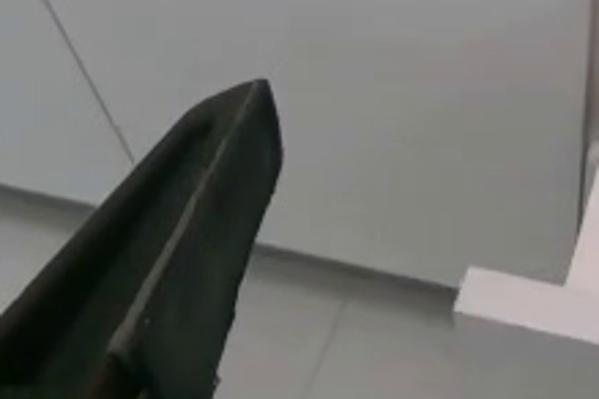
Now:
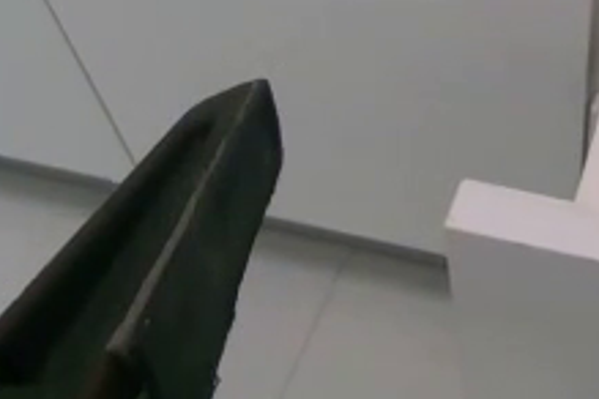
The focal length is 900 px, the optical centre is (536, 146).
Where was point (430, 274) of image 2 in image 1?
[432, 302]
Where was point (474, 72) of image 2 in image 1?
[477, 122]
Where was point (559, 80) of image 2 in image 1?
[557, 130]
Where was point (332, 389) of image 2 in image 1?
out of view
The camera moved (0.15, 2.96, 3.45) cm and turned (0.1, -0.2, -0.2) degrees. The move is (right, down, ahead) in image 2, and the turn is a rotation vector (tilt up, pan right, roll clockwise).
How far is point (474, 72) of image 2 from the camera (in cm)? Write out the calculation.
Same point in image 1: (477, 122)
Lens distortion: small
Corrected for the turn = (477, 122) rotated by (-0.1, 0.2, 0.2) degrees = (480, 123)
Parallax in y = 123 − 72 = 51 px
Pixels from centre = 123 − 146 = -23 px
Depth = (focal length × move down − pixels from centre × move ahead) ÷ parallax = (900 × 2.96 − (-23) × 3.45) ÷ 51 = (2664 − (-79.35)) ÷ 51 = 2743.35 ÷ 51 = 53.8 cm
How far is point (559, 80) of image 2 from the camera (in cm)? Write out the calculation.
Same point in image 1: (557, 130)
Lens distortion: small
Corrected for the turn = (557, 130) rotated by (-0.1, 0.2, 0.2) degrees = (560, 132)
Parallax in y = 132 − 80 = 52 px
Pixels from centre = 132 − 146 = -14 px
Depth = (focal length × move down − pixels from centre × move ahead) ÷ parallax = (900 × 2.96 − (-14) × 3.45) ÷ 52 = (2664 − (-48.3)) ÷ 52 = 2712.3 ÷ 52 = 52.2 cm
